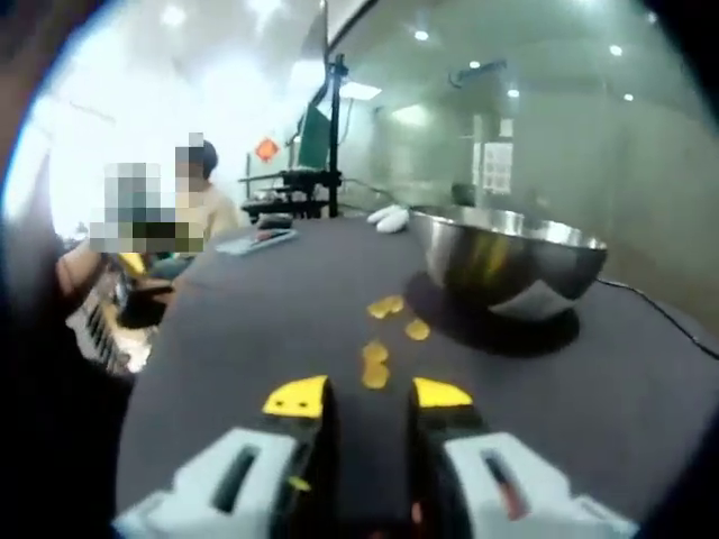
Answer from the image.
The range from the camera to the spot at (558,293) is 11.7 centimeters.
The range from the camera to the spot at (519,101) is 40.1 centimeters.
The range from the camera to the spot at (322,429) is 6.7 centimeters.
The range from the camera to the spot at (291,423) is 6.5 centimeters.
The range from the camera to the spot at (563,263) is 10.4 centimeters.
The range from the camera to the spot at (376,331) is 17.9 centimeters.
